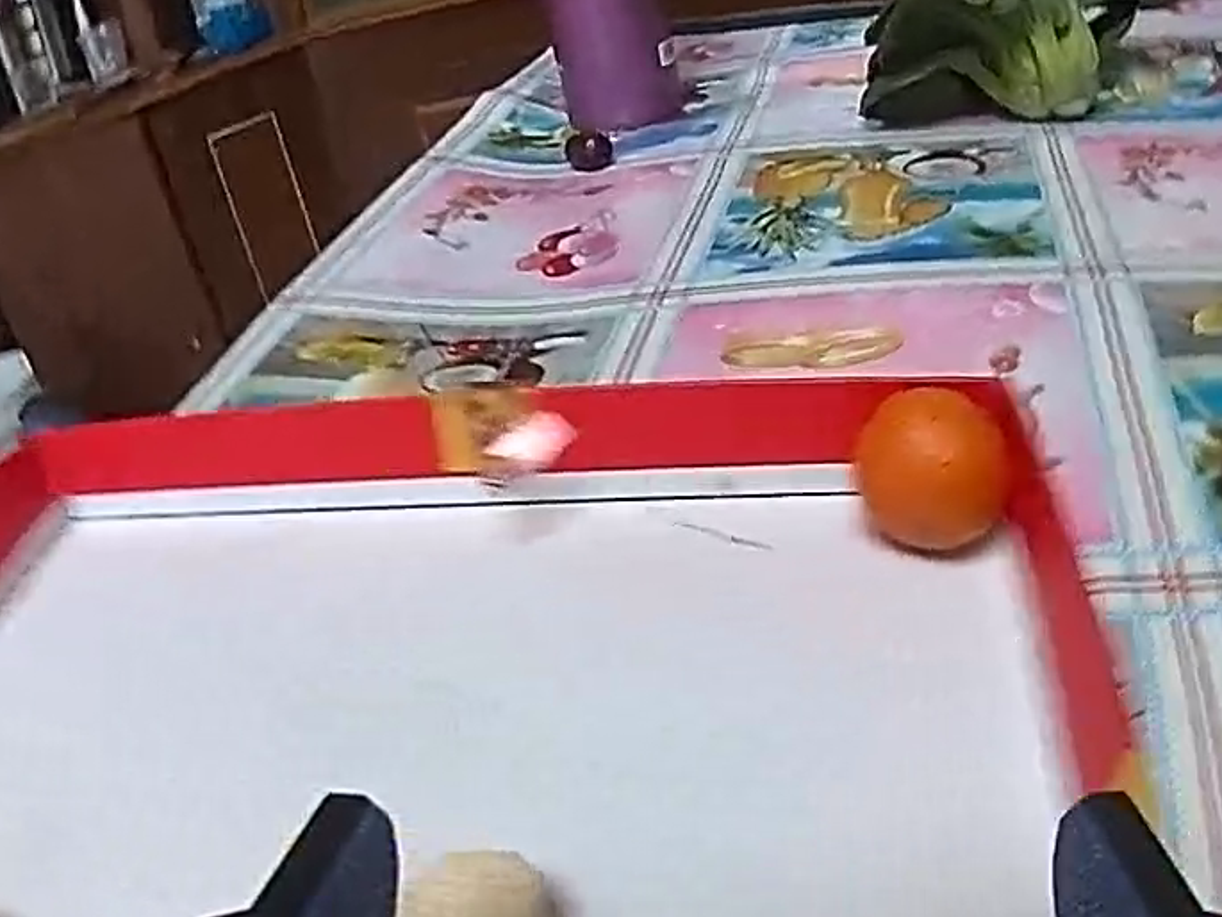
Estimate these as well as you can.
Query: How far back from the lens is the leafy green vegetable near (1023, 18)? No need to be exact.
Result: 425 mm
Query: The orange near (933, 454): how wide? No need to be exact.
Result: 32 mm
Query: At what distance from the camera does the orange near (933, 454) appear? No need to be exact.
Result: 220 mm
